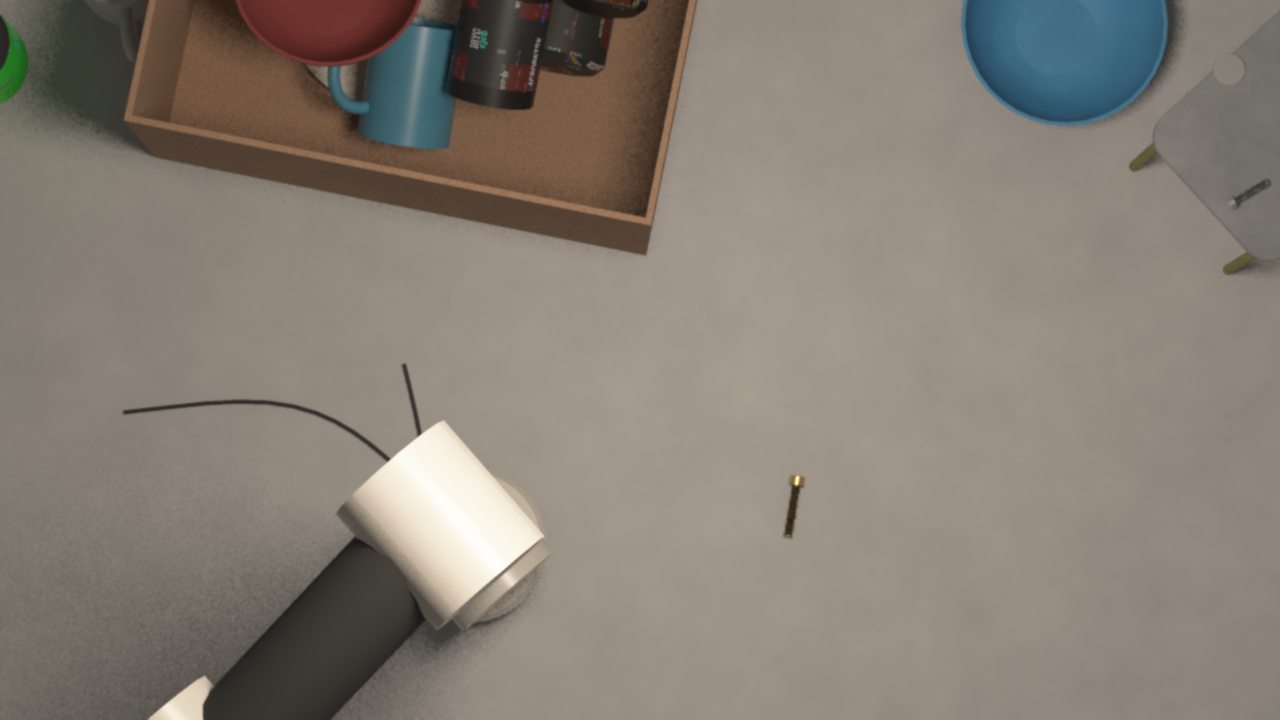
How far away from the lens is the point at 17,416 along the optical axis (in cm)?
314.8

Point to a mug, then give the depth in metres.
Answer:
[406, 89], 3.077 metres

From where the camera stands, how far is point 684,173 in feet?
10.399

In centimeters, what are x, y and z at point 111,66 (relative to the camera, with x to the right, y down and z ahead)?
(-42.3, -23.5, 317.0)

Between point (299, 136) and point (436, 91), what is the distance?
14.3 cm

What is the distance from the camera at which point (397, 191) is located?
3058 millimetres

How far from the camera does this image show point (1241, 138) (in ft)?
9.729

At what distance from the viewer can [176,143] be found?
9.943ft

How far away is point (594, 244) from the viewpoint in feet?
10.359

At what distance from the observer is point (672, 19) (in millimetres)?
3176

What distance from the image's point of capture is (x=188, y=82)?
3.167 m

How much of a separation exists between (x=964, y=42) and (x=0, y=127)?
2.531ft

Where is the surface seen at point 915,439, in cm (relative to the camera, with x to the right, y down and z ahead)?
(22.0, 6.3, 315.6)

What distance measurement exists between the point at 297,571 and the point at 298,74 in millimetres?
397

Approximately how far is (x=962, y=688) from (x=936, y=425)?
0.689 ft
